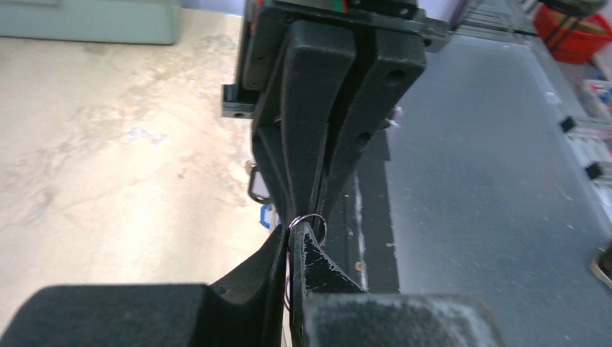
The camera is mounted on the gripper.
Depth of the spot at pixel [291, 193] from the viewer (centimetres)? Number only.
14.1

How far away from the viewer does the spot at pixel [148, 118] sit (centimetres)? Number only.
48.9

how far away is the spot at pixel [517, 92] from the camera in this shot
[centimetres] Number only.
67.3

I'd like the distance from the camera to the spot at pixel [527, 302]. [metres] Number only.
0.420

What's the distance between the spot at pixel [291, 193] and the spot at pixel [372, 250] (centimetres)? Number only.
31.2

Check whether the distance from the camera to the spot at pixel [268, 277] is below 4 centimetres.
no

